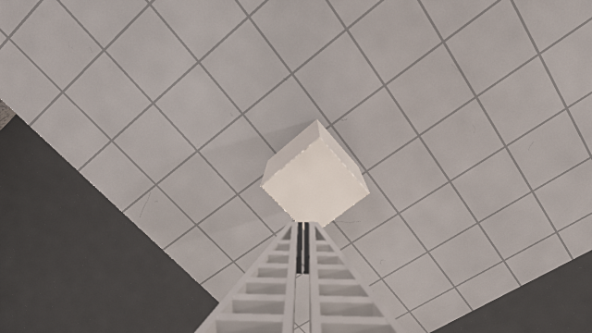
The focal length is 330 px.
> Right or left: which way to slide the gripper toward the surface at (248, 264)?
left
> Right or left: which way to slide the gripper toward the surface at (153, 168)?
left
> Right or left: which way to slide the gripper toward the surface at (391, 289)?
right
